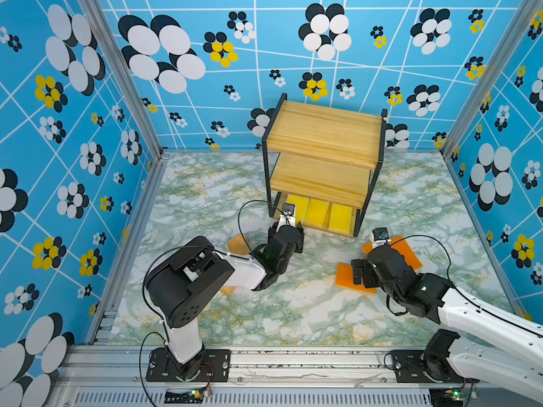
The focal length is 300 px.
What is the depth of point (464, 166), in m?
1.158
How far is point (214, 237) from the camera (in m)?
0.986
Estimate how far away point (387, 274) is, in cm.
64.1
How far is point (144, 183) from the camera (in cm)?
117.7
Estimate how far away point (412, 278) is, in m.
0.638
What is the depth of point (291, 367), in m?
0.767
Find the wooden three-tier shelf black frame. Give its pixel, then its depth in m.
(312, 152), 0.752 m
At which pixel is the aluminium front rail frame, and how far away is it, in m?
(260, 380), 0.738 m
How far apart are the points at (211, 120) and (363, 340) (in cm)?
88.8
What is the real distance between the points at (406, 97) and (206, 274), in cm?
93.3
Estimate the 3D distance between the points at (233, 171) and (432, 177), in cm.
75.7
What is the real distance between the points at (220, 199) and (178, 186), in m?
0.176
